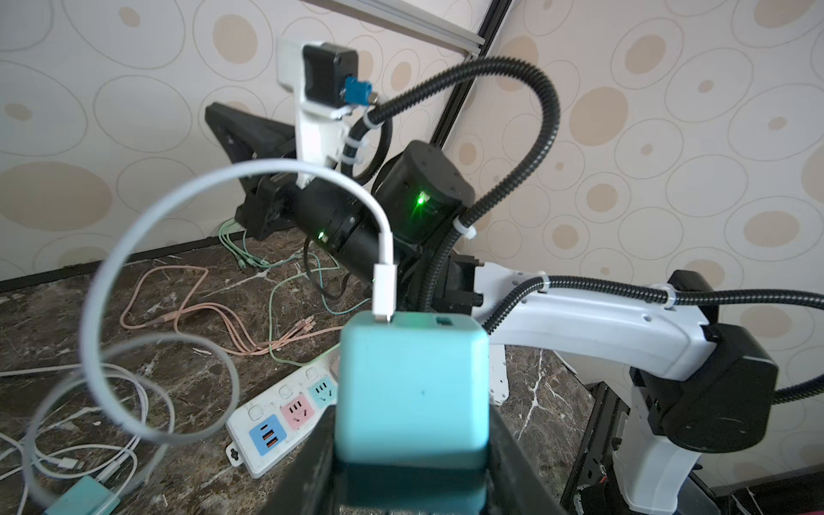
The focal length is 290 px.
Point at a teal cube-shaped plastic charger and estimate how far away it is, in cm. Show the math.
Position in the image: (413, 385)
Endpoints: (338, 385), (487, 393)
Apparent span = √((487 − 338)² + (393 − 385)²) = 149 px
True span ≈ 3.9 cm
Depth = focal length × true span / apparent span = 290 × 3.9 / 149 = 7.6 cm
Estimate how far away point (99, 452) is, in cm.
32.0
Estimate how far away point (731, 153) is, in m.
0.49
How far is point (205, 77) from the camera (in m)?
0.41
